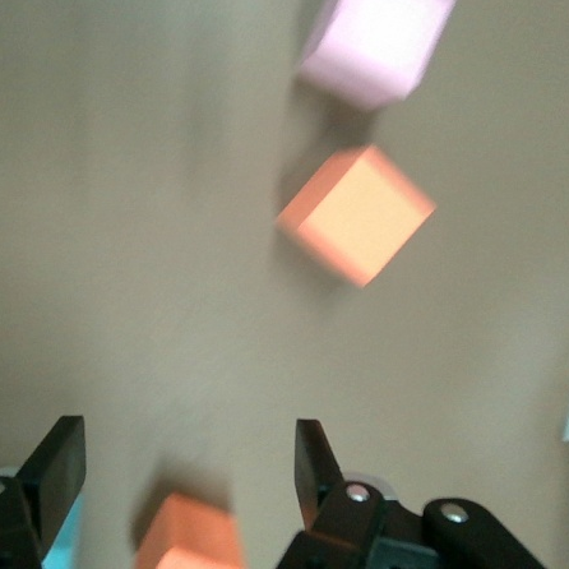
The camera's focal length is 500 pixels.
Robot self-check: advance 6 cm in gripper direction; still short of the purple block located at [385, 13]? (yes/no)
Yes
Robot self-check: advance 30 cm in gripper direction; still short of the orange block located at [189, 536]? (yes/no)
No
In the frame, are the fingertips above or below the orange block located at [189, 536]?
In the frame, the fingertips are above the orange block located at [189, 536].
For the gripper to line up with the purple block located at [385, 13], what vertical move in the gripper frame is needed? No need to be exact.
Around 20 cm up, I think.
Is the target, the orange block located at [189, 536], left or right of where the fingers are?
Confirmed: left.
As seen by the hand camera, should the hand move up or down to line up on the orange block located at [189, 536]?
Move down in the image.
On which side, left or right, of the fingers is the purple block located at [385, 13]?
Should be right.
